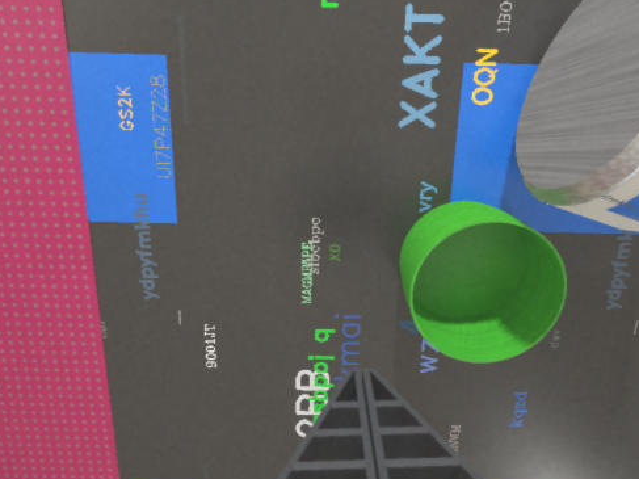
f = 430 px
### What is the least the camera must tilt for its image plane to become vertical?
71°

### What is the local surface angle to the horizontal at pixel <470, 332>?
87°

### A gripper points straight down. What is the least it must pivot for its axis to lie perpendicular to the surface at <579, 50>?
90°

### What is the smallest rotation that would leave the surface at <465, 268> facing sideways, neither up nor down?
90°

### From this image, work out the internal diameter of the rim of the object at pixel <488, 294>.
58 millimetres

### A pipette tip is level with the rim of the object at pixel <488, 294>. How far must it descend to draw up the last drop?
32 millimetres

